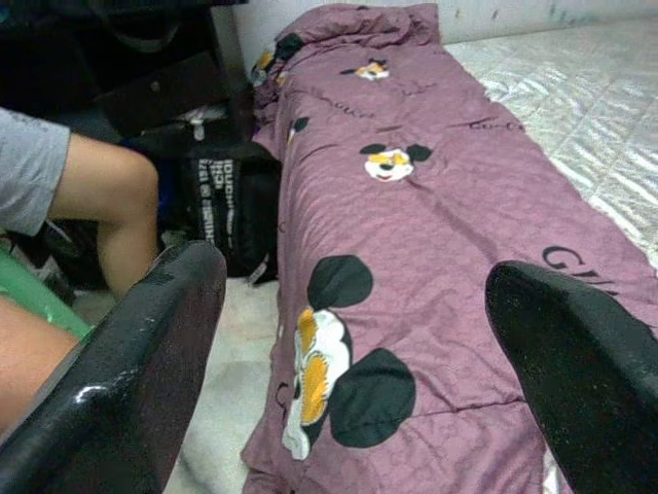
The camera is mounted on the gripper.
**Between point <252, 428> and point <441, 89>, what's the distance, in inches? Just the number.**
33.1

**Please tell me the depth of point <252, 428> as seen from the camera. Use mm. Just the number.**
842

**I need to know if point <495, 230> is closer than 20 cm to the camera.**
No.

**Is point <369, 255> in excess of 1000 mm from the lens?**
No.

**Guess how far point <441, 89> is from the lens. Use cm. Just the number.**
95.1

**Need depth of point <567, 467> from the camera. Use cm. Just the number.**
7.5

